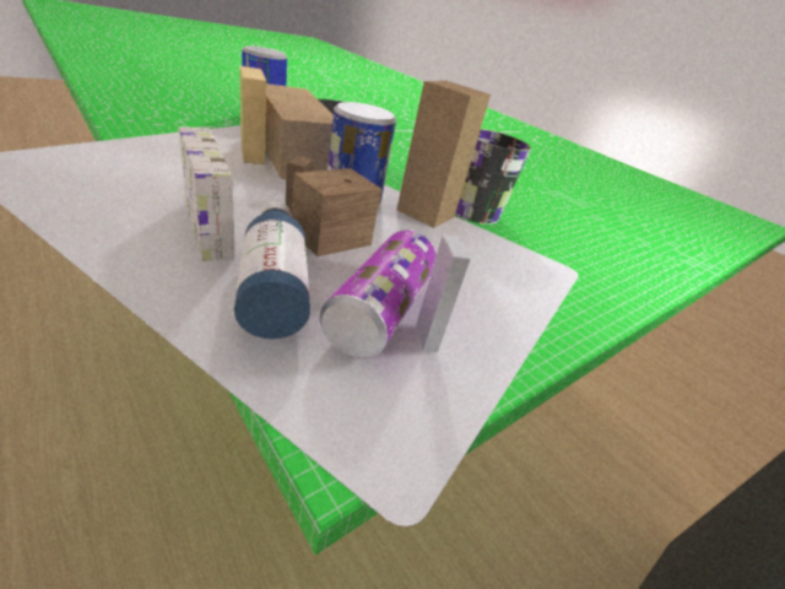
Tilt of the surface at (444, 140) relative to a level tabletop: 90 deg
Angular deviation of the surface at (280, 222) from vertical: 82 deg
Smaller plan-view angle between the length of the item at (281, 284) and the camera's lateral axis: 78 deg
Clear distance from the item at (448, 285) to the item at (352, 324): 7 millimetres
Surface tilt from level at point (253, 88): 90 deg
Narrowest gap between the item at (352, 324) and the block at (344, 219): 43 millimetres
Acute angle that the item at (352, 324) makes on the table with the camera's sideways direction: 68 deg
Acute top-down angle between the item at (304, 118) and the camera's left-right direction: 66 deg
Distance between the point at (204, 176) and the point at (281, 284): 122 millimetres
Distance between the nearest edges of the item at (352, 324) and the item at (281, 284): 7 millimetres
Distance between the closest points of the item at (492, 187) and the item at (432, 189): 6 millimetres
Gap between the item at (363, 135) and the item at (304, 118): 22 millimetres
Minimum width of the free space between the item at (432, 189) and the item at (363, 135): 22 millimetres
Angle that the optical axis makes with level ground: 35 deg
